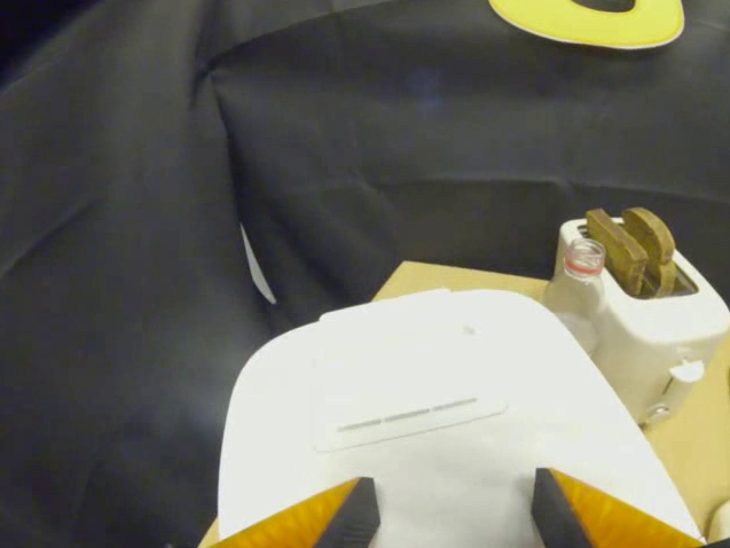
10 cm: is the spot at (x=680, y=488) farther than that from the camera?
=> yep
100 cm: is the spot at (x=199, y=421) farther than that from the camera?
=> nope
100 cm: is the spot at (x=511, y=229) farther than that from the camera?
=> nope
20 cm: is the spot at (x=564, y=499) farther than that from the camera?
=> nope
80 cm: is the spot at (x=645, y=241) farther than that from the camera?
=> nope
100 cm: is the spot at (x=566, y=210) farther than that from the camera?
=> nope
